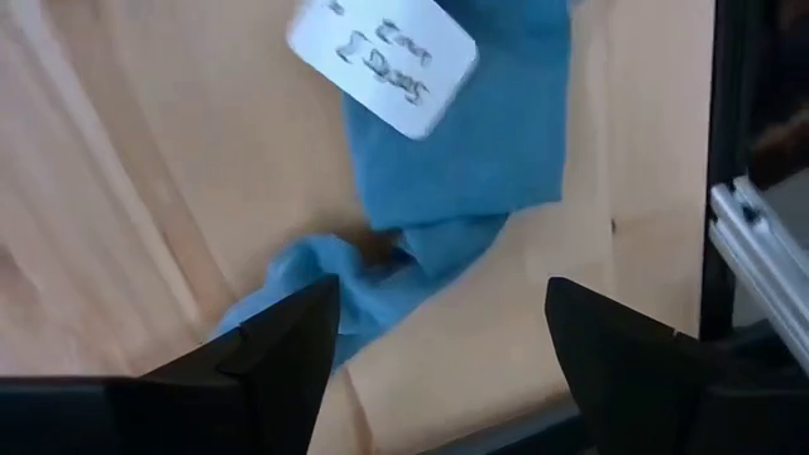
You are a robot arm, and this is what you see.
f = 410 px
best vertical move in the frame to get closer to the blue cloth at column 445, row 183: up
Toward the blue cloth at column 445, row 183, the white tag must move in the image in this vertical direction: down.
On the horizontal axis of the image, the gripper is positioned relative to the white tag on the right.
